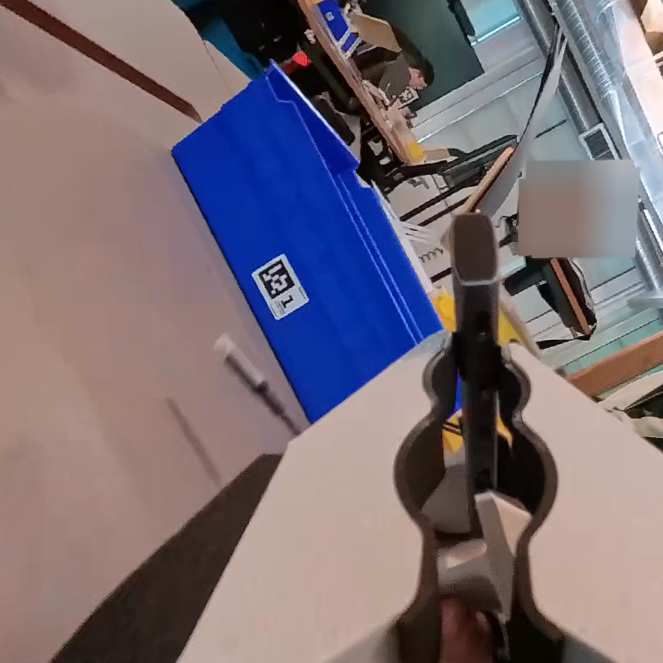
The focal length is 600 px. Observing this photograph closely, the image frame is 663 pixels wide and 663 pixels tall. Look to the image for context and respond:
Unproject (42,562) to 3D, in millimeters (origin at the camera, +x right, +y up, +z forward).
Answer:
(-90, -79, 220)

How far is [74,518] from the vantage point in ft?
0.79

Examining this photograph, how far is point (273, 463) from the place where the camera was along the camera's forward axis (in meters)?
0.10

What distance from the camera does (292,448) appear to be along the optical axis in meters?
0.10

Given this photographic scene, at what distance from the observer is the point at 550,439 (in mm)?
93

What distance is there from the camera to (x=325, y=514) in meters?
0.09

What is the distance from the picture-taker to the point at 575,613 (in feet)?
0.20

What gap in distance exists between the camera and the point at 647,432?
1.08 m

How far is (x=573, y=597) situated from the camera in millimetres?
65

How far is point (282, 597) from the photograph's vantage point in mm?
73
